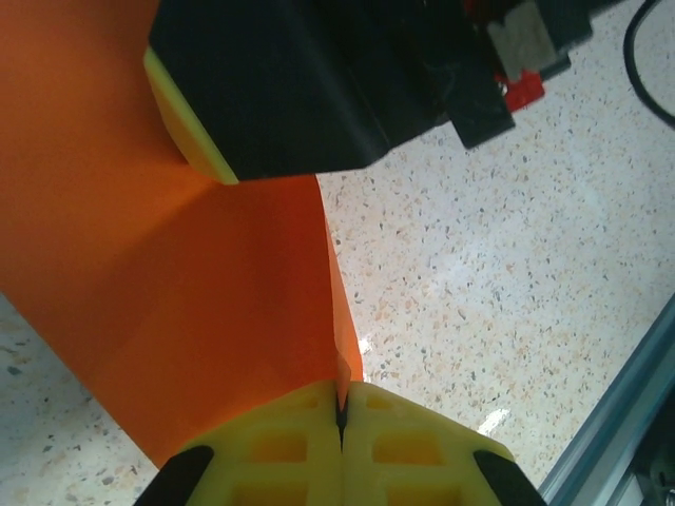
Depth to the paper at pixel 159,264, please. No need to be exact.
By my estimate, the paper at pixel 159,264 is 126 mm from the camera.

If I wanted my jaws lined up with the paper at pixel 159,264, how far would I slide sideways? No need to be exact.
The sideways correction needed to align the end effector with the paper at pixel 159,264 is 57 mm left.

